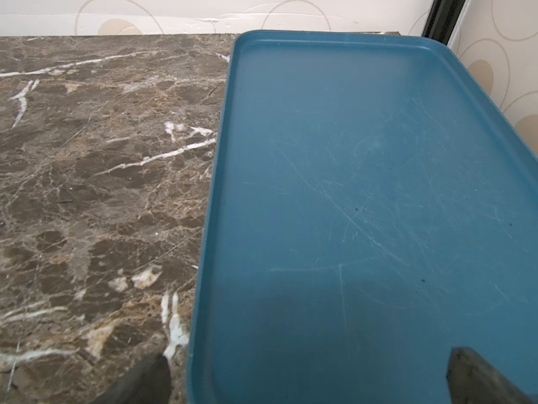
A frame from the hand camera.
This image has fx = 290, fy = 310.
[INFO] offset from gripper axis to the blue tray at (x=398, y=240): right by 6.1cm, down by 2.7cm
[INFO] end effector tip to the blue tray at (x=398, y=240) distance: 12.8cm
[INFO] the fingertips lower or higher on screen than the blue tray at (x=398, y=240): lower
